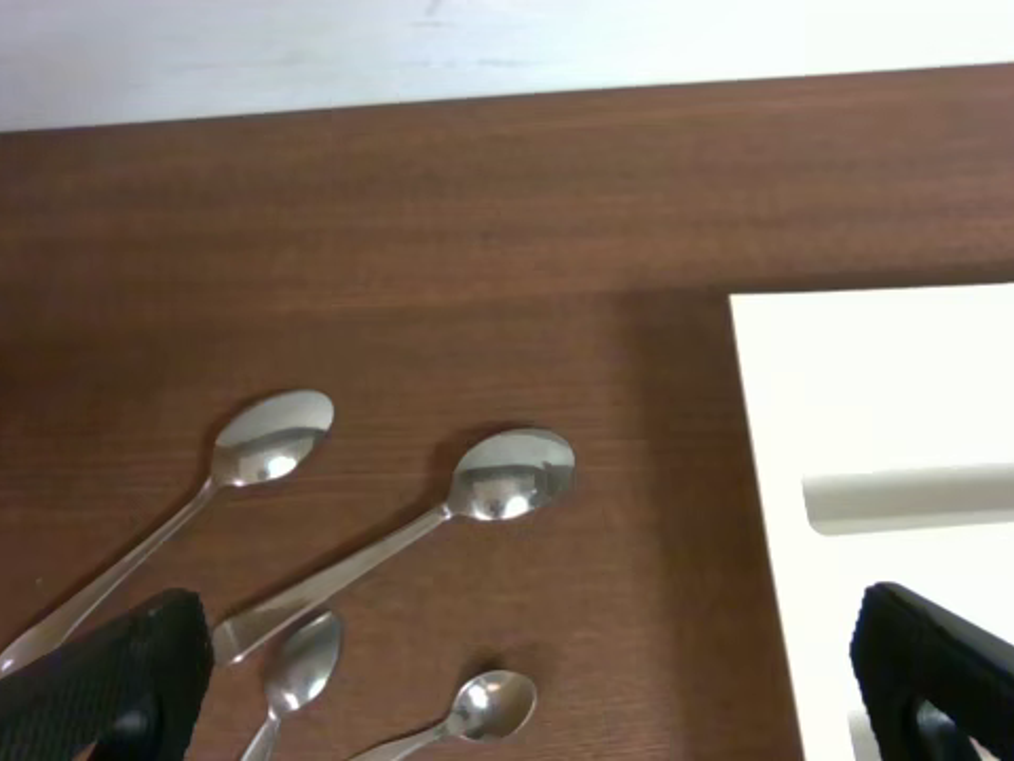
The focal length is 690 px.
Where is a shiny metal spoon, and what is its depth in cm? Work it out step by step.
Pixel: (307, 658)
Endpoints: (266, 674), (311, 701)
Span in pixels = sqrt((311 - 266)**2 + (701 - 674)**2) = 52 px
Physical span ~ 2.4 cm
Depth = focal length * physical span / span in pixels = 690 * 2.4 / 52 = 31.8 cm
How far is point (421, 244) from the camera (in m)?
0.396
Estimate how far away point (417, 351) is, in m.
0.368
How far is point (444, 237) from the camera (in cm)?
39.7
